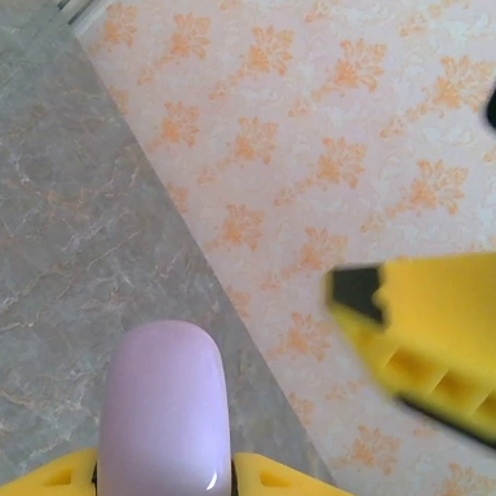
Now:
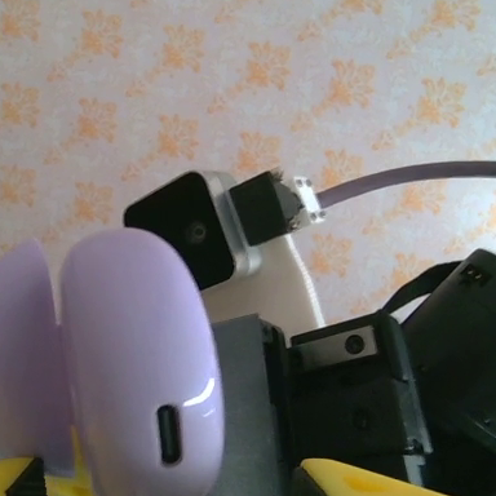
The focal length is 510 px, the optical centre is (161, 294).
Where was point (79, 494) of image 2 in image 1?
moved
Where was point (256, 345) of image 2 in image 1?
moved
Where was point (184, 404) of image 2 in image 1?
moved
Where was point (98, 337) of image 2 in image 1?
moved
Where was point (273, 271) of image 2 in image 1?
out of view
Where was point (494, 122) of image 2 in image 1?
out of view
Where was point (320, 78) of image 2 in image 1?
out of view
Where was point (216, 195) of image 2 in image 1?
moved
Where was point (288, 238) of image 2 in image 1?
moved
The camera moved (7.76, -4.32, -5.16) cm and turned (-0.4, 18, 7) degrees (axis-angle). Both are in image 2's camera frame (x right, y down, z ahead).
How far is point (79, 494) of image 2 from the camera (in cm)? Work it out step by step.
Same point in image 1: it moved, so can't triangulate
Depth ≈ 11.9 cm
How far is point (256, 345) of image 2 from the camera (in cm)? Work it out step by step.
Same point in image 1: it moved, so can't triangulate
Depth ≈ 13.5 cm
